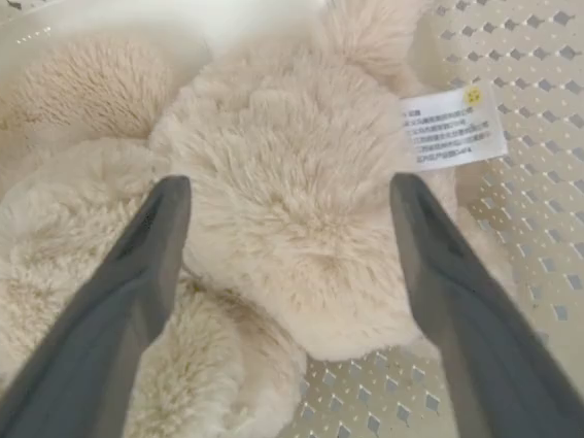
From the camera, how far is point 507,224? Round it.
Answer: 25 centimetres
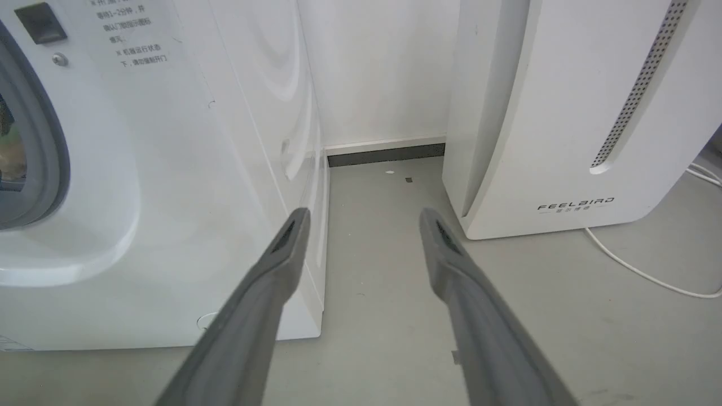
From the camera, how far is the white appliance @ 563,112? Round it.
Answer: 38 centimetres
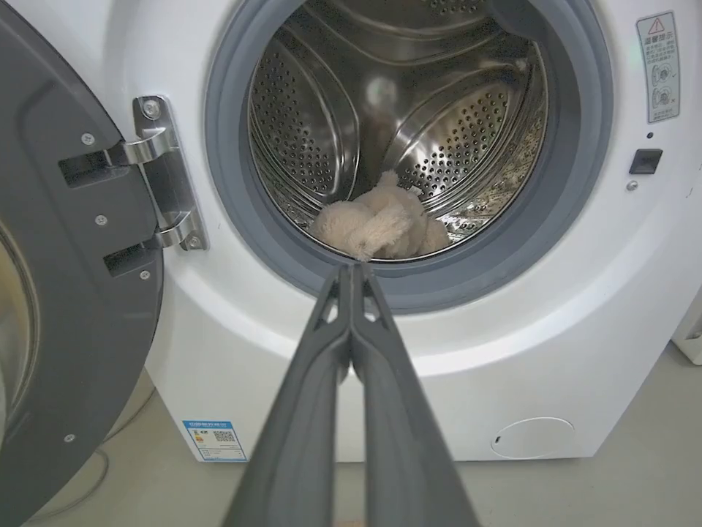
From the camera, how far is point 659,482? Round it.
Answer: 52 centimetres
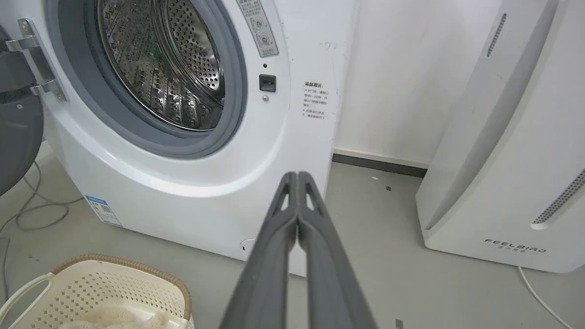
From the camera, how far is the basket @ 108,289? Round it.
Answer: 51 centimetres
